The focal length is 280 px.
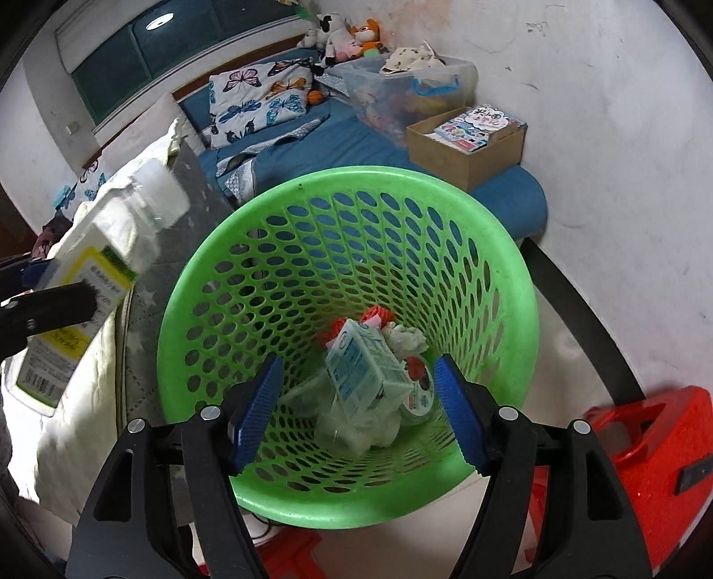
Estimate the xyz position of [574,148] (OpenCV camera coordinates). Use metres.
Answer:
(0.496, -0.320, 0.424)

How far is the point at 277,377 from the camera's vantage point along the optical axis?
106mm

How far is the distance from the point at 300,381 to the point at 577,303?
0.77 m

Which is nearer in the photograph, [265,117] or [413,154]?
[413,154]

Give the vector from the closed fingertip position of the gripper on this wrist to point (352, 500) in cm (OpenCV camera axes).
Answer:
(-0.4, 6.3, -3.0)

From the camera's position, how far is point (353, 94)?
805 mm

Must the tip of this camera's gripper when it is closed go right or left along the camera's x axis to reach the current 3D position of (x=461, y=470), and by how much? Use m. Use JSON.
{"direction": "right", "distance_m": 0.045}

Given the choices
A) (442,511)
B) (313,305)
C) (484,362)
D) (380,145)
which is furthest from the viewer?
(380,145)

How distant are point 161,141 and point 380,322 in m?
0.58

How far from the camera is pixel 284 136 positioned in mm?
942

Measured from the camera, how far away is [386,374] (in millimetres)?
250

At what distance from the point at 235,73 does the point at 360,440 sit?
1678 millimetres

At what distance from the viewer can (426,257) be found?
0.846 feet

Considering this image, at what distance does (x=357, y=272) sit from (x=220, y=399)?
20.9 centimetres

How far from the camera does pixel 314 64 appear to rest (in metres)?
1.12

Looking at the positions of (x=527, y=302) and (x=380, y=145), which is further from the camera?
(x=380, y=145)

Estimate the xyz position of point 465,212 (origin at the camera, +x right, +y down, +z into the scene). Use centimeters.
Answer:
(7.7, -5.5, 18.4)

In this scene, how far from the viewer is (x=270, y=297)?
0.969ft

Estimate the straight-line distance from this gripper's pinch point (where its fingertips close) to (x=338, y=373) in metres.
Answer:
0.17

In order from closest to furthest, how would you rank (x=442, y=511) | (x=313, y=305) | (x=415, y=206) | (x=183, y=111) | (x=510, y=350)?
1. (x=510, y=350)
2. (x=415, y=206)
3. (x=313, y=305)
4. (x=442, y=511)
5. (x=183, y=111)

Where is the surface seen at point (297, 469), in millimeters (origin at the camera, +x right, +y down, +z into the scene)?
(-44, 131, 163)

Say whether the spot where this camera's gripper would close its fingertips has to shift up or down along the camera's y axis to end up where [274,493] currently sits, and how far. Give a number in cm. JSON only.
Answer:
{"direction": "down", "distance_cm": 6.8}

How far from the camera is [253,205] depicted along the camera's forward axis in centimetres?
23.8

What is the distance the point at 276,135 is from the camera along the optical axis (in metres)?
1.04

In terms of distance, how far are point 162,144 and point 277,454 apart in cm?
56.9

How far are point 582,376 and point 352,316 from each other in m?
0.75
